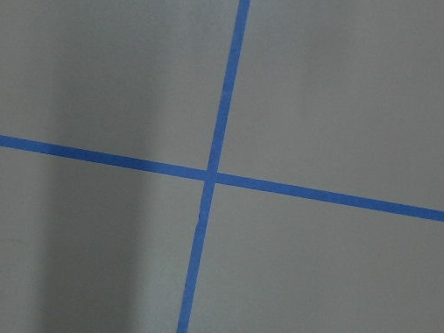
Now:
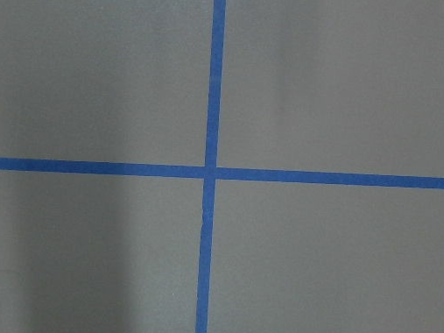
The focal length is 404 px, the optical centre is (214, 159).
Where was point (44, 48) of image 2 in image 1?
[78, 47]
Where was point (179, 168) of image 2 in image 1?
[184, 169]
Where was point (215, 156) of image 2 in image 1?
[217, 162]
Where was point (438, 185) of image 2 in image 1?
[418, 215]
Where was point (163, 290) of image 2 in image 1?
[155, 276]
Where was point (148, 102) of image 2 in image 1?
[163, 106]
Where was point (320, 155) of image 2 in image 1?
[313, 173]
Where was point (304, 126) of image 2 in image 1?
[301, 145]
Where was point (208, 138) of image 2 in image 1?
[213, 145]
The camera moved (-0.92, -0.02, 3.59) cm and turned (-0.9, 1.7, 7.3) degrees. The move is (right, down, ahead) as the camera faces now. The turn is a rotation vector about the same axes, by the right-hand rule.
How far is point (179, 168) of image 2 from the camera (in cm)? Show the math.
In image 1: (184, 169)
Lens distortion: small
Without the rotation = (184, 169) rotated by (0.9, -1.7, -7.3) degrees = (173, 167)
Parallax in x = 173 - 179 = -6 px, too small to triangulate
Depth ≈ 34.3 cm
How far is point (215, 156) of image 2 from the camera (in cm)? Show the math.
In image 1: (217, 162)
Lens distortion: small
Without the rotation = (217, 162) rotated by (0.9, -1.7, -7.3) degrees = (205, 156)
Parallax in x = 205 - 215 = -10 px
Pixels from centre = 205 - 214 = -9 px
Depth = (focal length × move right - pixels from centre × move ahead) / parallax = (404 × (-0.92) - (-9) × 3.59) / (-10) = (-371.68 - (-32.31)) / (-10) = -339.37 / (-10) = 33.9 cm
